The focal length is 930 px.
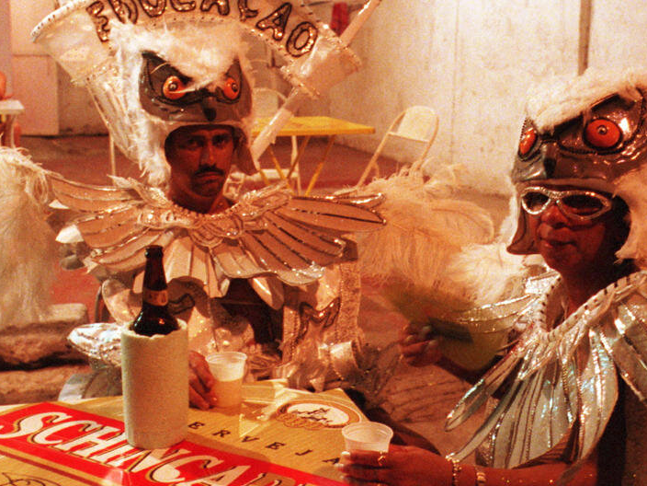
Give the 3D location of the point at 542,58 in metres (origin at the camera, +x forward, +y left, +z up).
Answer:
(8.02, -1.93, 1.63)

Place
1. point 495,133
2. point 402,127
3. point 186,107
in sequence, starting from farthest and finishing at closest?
1. point 495,133
2. point 402,127
3. point 186,107

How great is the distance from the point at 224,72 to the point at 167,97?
0.18m

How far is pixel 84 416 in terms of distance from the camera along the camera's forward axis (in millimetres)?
2090

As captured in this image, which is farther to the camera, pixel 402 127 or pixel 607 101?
pixel 402 127

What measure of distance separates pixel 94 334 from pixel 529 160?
1.27 metres

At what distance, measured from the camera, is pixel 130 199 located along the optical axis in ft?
8.74

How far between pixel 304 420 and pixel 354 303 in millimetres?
716

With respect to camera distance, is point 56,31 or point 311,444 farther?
point 56,31

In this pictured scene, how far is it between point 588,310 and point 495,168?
23.4 feet

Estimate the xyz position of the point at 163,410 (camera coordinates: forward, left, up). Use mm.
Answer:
(1868, 314, -328)

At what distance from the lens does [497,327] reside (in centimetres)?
221

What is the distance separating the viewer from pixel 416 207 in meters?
2.78

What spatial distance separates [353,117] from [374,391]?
10.2m

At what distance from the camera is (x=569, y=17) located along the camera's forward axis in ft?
24.9

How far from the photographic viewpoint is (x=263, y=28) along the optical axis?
284 centimetres

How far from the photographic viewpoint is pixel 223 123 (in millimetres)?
2587

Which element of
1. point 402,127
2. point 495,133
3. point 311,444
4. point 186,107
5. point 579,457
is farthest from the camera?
point 495,133

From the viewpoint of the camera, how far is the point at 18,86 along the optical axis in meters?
13.6

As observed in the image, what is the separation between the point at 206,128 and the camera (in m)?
2.59

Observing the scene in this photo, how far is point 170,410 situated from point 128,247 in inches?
30.1

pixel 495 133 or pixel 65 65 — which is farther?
pixel 495 133

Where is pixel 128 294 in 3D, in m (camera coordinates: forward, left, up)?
(2.57, 0.53, -0.14)
